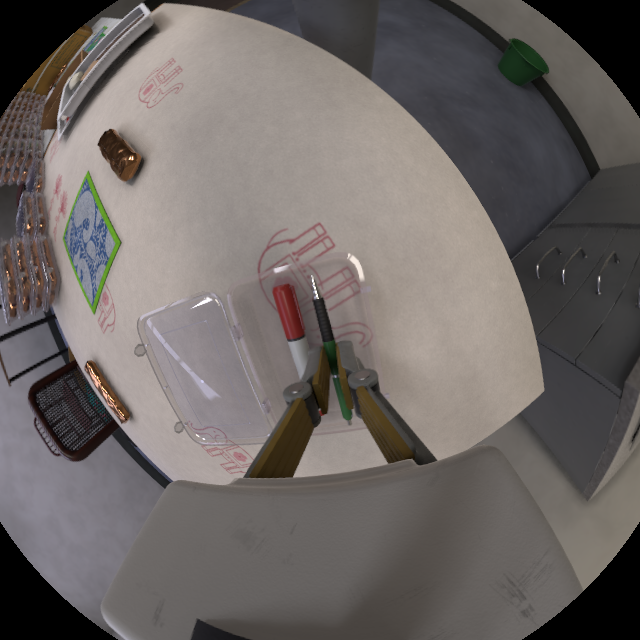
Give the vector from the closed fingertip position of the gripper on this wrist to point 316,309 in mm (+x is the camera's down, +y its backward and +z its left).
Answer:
(-43, -1, 13)

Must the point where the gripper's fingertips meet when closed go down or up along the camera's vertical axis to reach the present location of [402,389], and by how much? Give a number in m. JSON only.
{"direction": "down", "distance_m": 0.038}

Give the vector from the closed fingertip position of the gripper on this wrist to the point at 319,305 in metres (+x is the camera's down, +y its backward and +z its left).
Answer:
(-0.045, 0.001, 0.010)

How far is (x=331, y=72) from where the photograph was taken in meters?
0.135

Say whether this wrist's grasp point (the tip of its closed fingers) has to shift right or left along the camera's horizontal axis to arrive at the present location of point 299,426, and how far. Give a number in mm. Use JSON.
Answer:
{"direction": "left", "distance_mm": 20}

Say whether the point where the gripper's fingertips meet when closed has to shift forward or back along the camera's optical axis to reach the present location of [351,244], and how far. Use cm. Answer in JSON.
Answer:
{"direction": "forward", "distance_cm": 2.0}

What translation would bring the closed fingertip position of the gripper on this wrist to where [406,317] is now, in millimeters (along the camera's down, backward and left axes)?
(-37, -32, -70)

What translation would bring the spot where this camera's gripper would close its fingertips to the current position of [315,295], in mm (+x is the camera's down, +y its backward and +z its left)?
(-53, 2, 13)

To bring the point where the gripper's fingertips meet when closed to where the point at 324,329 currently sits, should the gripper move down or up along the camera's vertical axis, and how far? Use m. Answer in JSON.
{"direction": "up", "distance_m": 0.028}

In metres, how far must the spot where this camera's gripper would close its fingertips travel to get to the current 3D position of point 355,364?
0.034

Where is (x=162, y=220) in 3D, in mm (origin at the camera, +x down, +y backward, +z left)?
(-113, -199, 179)

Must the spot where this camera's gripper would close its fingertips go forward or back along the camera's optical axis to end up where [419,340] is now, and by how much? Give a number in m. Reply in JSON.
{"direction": "forward", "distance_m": 0.036}

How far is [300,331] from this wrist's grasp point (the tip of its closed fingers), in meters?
0.047

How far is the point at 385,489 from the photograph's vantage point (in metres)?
0.038

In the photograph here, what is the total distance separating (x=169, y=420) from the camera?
0.286 meters

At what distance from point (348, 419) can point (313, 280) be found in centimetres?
12.7

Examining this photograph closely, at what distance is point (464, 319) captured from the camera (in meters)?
0.194

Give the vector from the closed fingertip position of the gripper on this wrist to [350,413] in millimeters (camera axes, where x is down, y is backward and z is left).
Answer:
(49, -24, -17)
